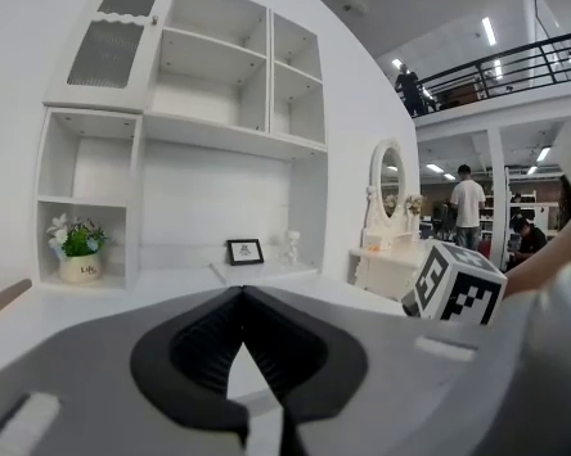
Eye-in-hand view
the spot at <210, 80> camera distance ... 0.65 meters
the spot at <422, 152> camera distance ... 4.72 meters
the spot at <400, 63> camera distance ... 3.79 meters
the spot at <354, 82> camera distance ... 1.26 meters
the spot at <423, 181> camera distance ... 5.67 meters
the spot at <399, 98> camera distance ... 1.82 meters
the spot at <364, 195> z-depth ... 1.40 meters
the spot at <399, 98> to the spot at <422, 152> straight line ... 3.86 meters
